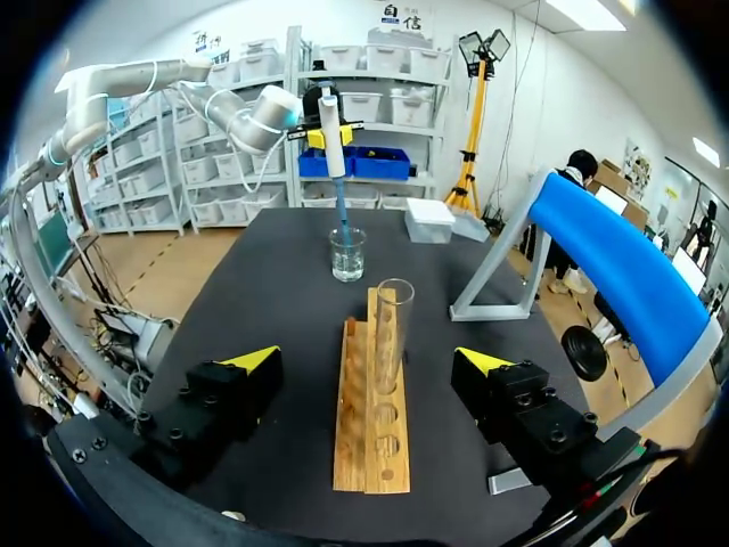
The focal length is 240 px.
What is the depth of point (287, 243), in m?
0.547
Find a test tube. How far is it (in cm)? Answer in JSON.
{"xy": [395, 293], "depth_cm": 13.5}
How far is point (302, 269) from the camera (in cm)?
47.0
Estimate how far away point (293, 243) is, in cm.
54.5
